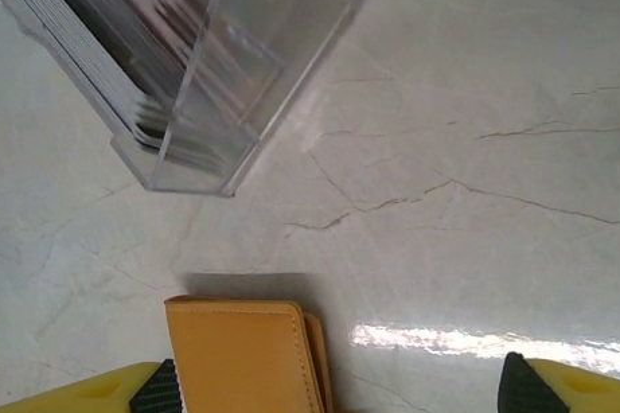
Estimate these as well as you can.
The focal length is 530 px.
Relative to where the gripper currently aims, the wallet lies 0.034 m left and 0.092 m down.
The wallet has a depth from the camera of 0.209 m.
